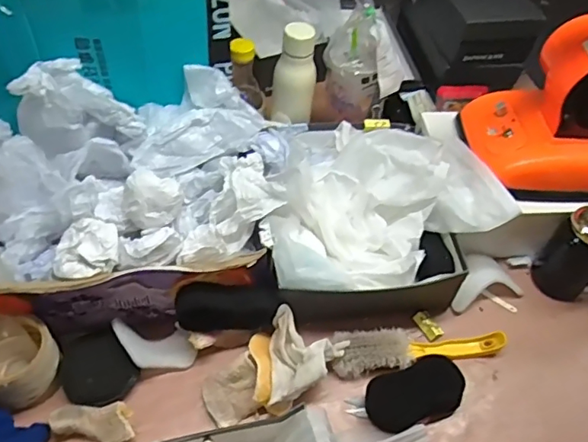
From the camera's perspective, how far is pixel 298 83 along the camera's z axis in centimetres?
83.8

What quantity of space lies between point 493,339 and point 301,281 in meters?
0.28

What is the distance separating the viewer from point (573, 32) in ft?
2.32

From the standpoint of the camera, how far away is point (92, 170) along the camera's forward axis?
29.68 inches

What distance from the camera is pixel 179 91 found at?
0.76 m

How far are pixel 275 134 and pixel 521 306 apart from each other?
1.421ft

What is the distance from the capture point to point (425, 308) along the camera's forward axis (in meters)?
0.76

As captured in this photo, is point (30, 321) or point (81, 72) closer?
point (30, 321)

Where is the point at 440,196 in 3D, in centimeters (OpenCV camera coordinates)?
(20.0, -3.4, 72.7)

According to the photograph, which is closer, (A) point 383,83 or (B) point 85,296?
(B) point 85,296

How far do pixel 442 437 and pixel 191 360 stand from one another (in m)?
0.33

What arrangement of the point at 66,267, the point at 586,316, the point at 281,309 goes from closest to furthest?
1. the point at 66,267
2. the point at 281,309
3. the point at 586,316

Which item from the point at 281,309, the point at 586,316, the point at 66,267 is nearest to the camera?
the point at 66,267

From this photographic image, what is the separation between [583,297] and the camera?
81.4 cm

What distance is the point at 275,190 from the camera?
0.66 m

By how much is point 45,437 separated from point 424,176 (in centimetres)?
56.8

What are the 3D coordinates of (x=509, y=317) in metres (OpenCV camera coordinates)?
(0.309, 0.138, 0.764)

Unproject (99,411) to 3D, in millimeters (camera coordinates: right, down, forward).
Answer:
(-228, 223, 625)

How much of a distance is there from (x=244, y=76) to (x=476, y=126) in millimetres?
381

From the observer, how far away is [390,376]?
659 mm

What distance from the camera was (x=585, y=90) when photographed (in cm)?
69.0

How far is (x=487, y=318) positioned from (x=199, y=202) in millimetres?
444

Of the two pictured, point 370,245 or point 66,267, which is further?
point 370,245
